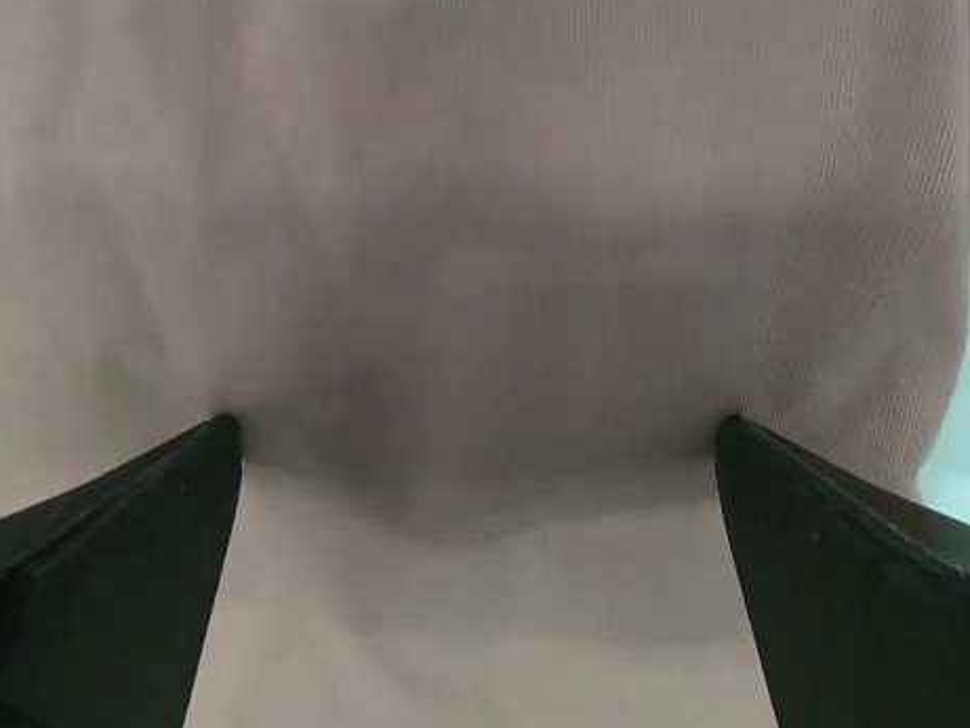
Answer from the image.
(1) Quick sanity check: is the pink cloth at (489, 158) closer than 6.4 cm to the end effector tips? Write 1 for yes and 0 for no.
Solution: 1
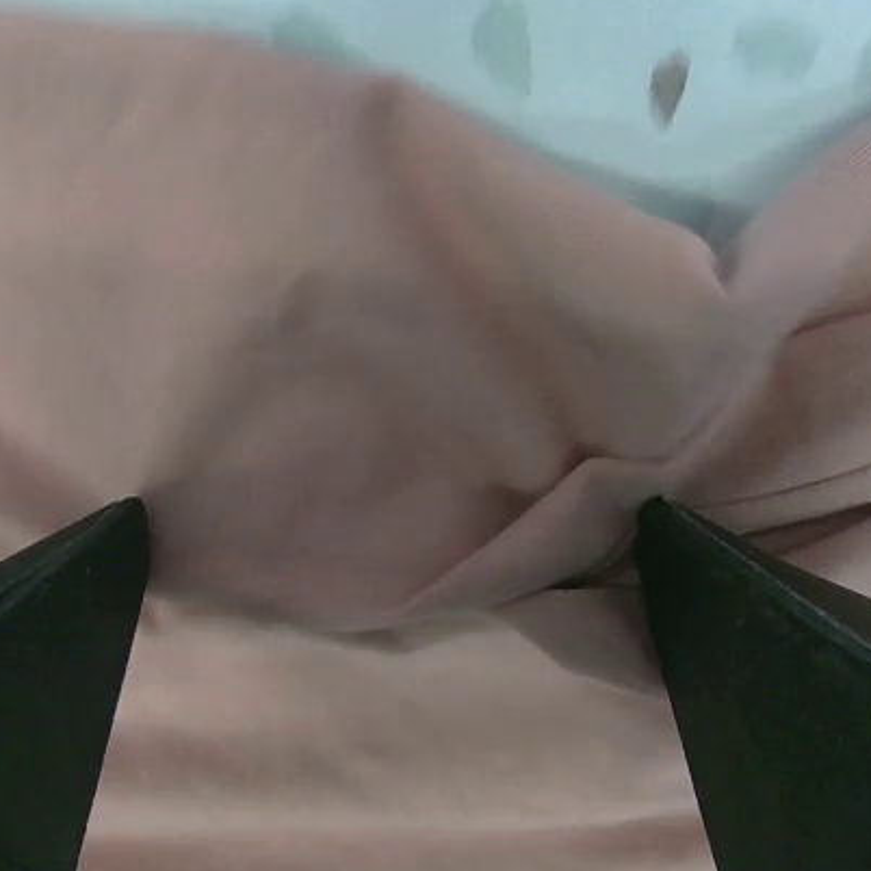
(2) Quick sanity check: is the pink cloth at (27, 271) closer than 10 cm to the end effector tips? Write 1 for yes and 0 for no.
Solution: 1
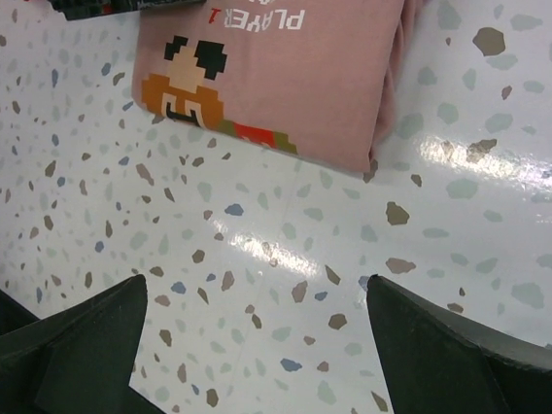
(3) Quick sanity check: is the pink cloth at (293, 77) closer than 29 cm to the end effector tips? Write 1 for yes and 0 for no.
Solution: 1
